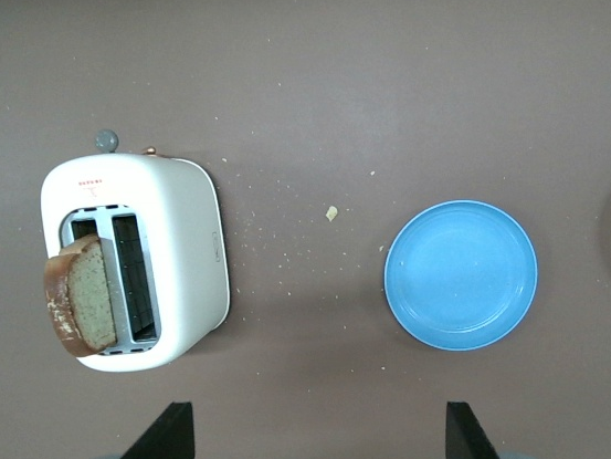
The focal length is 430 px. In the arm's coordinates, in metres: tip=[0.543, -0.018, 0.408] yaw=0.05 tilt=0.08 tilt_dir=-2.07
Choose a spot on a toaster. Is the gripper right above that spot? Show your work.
Toaster: at (180, 257)
Where the gripper would land: (352, 248)
Offset right in the picture ≈ -0.171 m
Offset up in the picture ≈ 0.016 m, ignoring height (the point only appears below the landing spot because of the viewpoint)
Picture right, in the arm's axes = (cos(yaw), sin(yaw)) = (cos(0.05), sin(0.05)) = (0.999, 0.050)
Picture up, in the arm's axes = (-sin(yaw), cos(yaw)) = (-0.050, 0.999)
Move = offset right · picture right + offset up · picture up = -0.171 · (0.999, 0.050) + 0.016 · (-0.050, 0.999) = (-0.172, 0.007) m
Goal = tip + move = (0.543, -0.018) + (-0.172, 0.007) = (0.371, -0.011) m
Distance to move = √((-0.172)² + 0.007²) = 0.172 m
Lined up (within 0.02 m)? 0.172 ≥ 0.02, so no
